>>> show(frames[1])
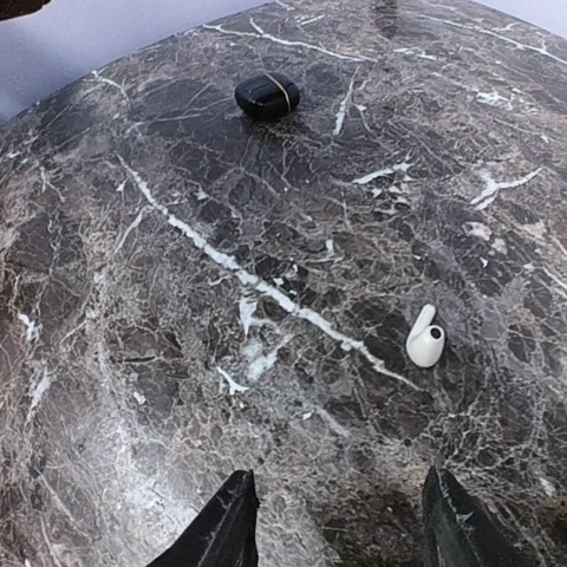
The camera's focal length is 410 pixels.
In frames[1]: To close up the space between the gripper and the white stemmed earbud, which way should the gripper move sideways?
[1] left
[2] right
2

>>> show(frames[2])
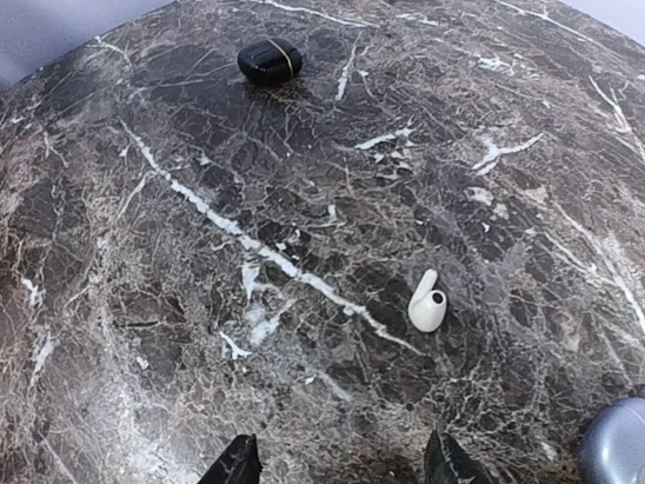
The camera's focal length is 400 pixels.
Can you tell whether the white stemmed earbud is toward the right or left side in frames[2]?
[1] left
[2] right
2

